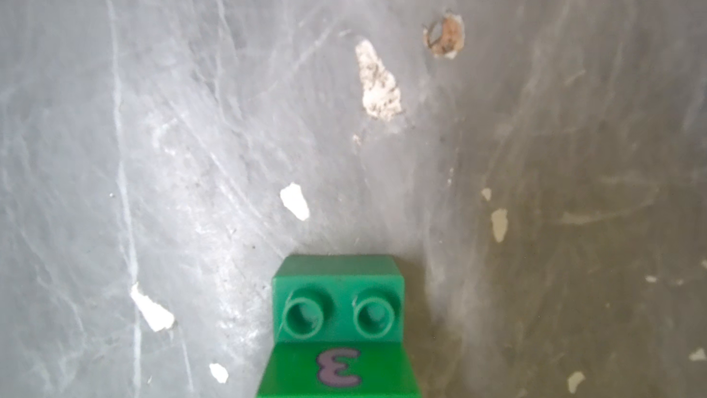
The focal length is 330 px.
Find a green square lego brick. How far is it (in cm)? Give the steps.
Position in the image: (337, 297)
Edge pixels: (272, 299), (403, 298)
Apparent size = √((403 - 272)² + (299 - 298)²) = 131 px
Real size ≈ 3.2 cm
Depth = focal length × real size / apparent size = 330 × 3.2 / 131 = 8.1 cm
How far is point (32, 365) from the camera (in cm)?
10.4
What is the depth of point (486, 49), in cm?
8.9
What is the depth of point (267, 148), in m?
0.093
